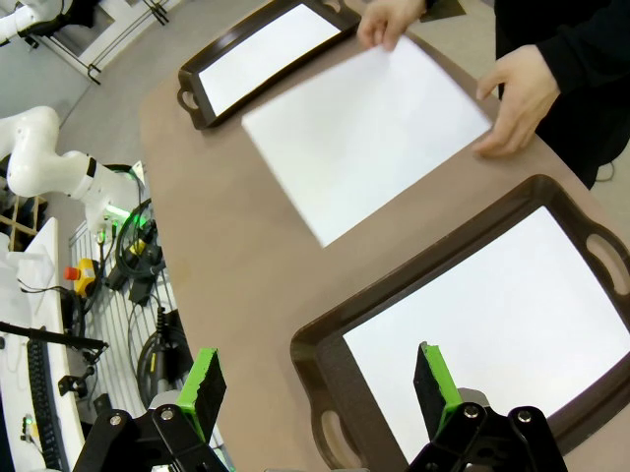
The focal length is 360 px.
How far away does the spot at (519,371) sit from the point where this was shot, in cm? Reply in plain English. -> From the lens, the spot at (519,371) is about 32.8 centimeters away.
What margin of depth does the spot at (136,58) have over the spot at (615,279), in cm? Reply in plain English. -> The additional distance from the camera to the spot at (136,58), beyond the spot at (615,279), is 272.0 centimeters.
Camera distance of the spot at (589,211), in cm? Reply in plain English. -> Looking through the camera, the spot at (589,211) is about 34.6 centimeters away.
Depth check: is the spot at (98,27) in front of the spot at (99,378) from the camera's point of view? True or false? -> False.
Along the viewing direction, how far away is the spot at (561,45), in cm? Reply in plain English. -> Along the camera's viewing axis, the spot at (561,45) is 29.3 centimeters out.
